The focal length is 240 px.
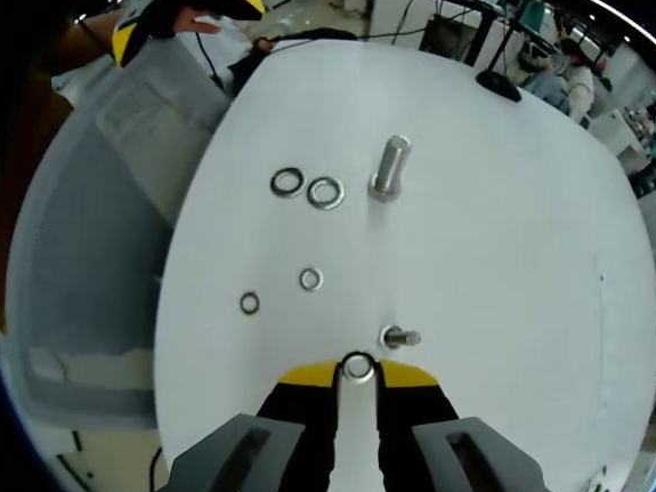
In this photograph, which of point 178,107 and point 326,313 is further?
point 178,107

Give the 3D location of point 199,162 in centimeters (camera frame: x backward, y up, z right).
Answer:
(-27.2, 10.9, -17.1)

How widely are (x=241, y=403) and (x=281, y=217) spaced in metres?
0.168

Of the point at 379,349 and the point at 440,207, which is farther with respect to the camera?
the point at 440,207

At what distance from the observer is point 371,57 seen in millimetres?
339

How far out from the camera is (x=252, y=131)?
26.3 cm

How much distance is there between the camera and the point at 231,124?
0.890ft

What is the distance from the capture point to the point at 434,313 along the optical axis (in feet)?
0.608

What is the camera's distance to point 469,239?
209 mm

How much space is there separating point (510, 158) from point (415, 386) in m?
0.337

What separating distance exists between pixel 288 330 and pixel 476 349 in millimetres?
166

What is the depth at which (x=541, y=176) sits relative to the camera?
0.808 ft

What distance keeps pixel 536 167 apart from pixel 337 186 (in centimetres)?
31.4

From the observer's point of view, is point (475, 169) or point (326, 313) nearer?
point (326, 313)

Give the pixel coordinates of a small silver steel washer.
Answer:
(356,369)

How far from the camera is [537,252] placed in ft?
0.667

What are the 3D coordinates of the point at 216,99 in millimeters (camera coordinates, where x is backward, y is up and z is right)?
(-284, 216, -170)

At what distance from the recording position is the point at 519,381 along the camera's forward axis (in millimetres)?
155
